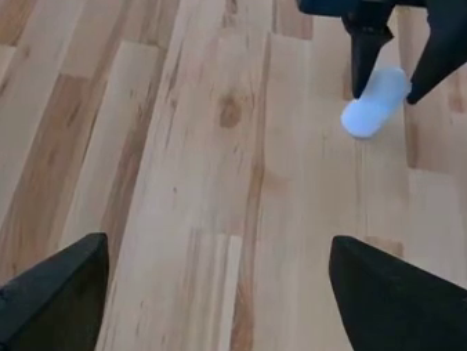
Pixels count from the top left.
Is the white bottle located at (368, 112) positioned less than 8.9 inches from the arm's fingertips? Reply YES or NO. NO
